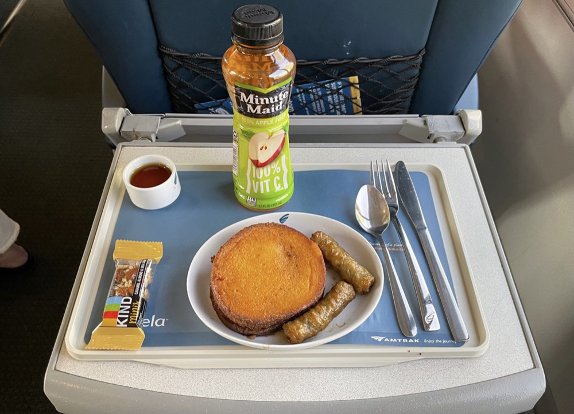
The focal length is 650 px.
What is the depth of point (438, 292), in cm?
58.4
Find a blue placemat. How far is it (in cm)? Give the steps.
Location: (225, 210)
Edge pixels: (110, 253), (446, 256)
Size in the image = sqrt((446 - 110)^2 + (256 - 253)^2) = 336 px
Actual size ≈ 32.2 cm
Depth = focal length * actual size / size in the image = 650 * 32.2 / 336 = 62.3 cm
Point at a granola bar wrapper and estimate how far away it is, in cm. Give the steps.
Location: (127, 296)
Edge pixels: (113, 348), (143, 242)
Size in the image = sqrt((143 - 113)^2 + (348 - 242)^2) = 110 px
Actual size ≈ 9.6 cm
Depth = focal length * actual size / size in the image = 650 * 9.6 / 110 = 56.7 cm
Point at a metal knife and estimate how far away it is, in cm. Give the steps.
Location: (430, 252)
Edge pixels: (398, 162), (463, 340)
Size in the image = sqrt((463 - 398)^2 + (340 - 162)^2) = 189 px
Actual size ≈ 17.6 cm
Depth = focal length * actual size / size in the image = 650 * 17.6 / 189 = 60.5 cm
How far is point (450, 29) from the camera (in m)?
0.677
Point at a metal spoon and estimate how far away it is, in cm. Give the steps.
Location: (376, 226)
Edge pixels: (364, 186), (411, 336)
Size in the image = sqrt((411 - 364)^2 + (336 - 186)^2) = 157 px
Actual size ≈ 15.1 cm
Depth = focal length * actual size / size in the image = 650 * 15.1 / 157 = 62.5 cm
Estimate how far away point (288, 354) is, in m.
0.546
